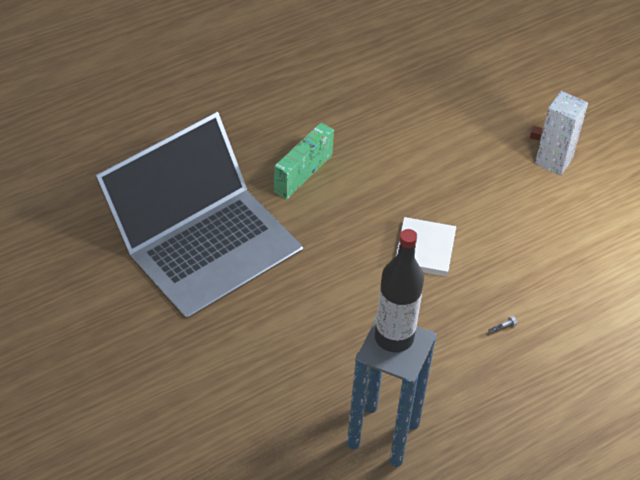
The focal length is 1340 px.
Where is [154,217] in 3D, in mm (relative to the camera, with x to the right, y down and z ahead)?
(-376, -51, 3036)

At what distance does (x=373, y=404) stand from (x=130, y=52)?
123.0 centimetres

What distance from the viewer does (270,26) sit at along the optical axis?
11.608ft

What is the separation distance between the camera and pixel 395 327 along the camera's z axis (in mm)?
2447

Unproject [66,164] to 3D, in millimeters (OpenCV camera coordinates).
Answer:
(-607, -181, 3200)

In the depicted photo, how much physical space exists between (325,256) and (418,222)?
23.5 cm

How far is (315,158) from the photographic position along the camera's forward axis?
317.7 cm

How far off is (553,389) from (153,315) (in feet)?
2.890

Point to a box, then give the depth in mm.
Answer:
(432, 245), 3059 mm

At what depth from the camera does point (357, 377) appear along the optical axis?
8.311 ft

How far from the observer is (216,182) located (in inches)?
122.39

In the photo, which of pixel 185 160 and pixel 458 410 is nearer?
pixel 458 410

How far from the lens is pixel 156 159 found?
3.015 metres

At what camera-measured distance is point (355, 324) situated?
9.633 ft

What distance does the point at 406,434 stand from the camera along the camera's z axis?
103.34 inches

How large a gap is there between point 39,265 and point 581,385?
1.226 metres

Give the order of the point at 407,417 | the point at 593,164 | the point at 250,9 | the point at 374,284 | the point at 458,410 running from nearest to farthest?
the point at 407,417, the point at 458,410, the point at 374,284, the point at 593,164, the point at 250,9

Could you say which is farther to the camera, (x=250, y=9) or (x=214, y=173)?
(x=250, y=9)
